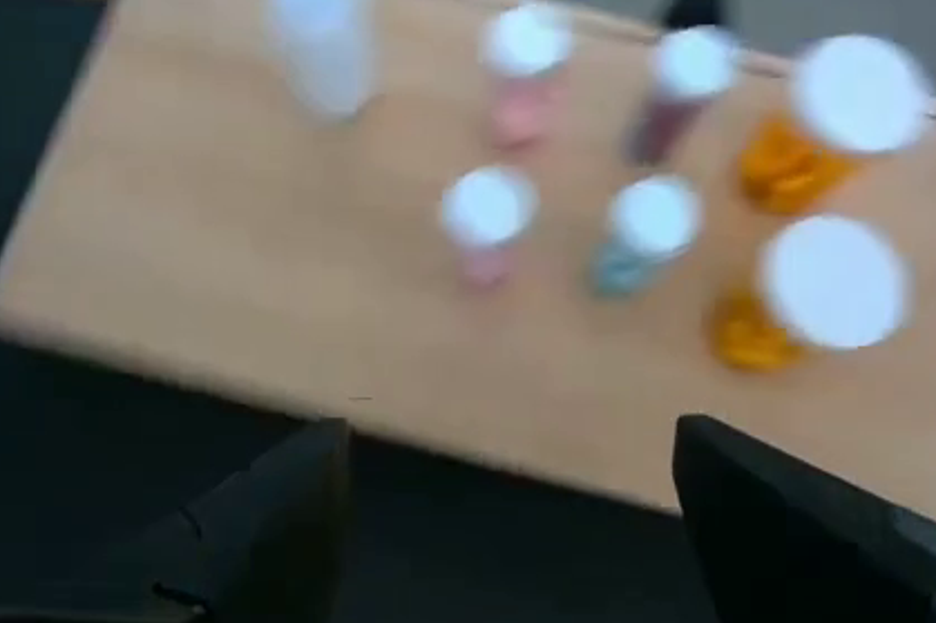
With y measured downward from the top of the image, whose center has the higher y number, the white bottle at pixel [318, 1] or the white cap at pixel [834, 269]? -> The white cap.
For a loop over y counting up from 0 in top-left-origin pixel coordinates, which is reached first, the white bottle at pixel [318, 1] or the white cap at pixel [834, 269]? -> The white bottle.
Suppose the white bottle at pixel [318, 1] and the white cap at pixel [834, 269] trade spots. Would the white bottle at pixel [318, 1] then be the one farther left in the image? -> No.
Starting at the white cap at pixel [834, 269] in the picture, which horizontal direction leads toward the white bottle at pixel [318, 1], left or right? -> Left.
